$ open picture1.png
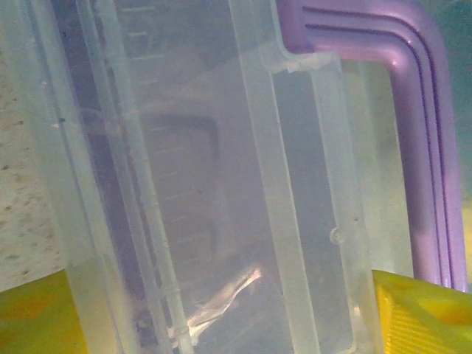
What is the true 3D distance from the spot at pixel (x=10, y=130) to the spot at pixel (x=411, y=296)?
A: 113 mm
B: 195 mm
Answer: B: 195 mm
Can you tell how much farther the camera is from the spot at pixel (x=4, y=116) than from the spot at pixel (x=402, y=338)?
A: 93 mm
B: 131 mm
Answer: A: 93 mm
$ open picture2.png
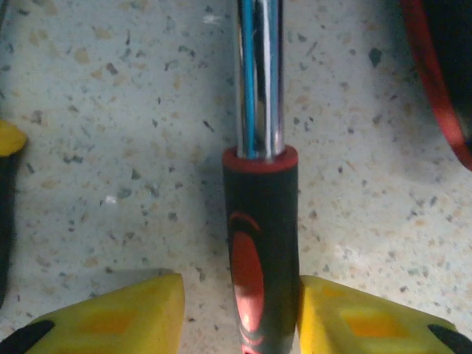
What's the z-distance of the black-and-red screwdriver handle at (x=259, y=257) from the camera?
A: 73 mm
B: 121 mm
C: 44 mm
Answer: A: 73 mm
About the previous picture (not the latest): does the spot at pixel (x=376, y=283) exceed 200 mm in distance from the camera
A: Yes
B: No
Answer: B: No
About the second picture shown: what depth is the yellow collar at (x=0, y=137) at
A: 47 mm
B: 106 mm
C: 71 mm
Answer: C: 71 mm
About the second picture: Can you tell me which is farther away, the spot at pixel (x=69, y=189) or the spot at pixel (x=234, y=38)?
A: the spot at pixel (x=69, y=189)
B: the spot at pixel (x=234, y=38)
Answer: A: the spot at pixel (x=69, y=189)
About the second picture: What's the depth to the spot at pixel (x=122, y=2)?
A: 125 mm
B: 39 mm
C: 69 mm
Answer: C: 69 mm
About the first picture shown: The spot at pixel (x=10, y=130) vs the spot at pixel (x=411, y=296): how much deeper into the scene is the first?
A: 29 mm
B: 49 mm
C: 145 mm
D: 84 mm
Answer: D: 84 mm
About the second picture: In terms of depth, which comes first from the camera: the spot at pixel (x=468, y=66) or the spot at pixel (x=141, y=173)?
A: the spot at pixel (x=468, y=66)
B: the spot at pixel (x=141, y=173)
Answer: A: the spot at pixel (x=468, y=66)
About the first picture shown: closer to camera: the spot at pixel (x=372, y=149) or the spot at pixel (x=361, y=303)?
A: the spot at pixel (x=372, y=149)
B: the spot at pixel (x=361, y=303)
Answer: B: the spot at pixel (x=361, y=303)
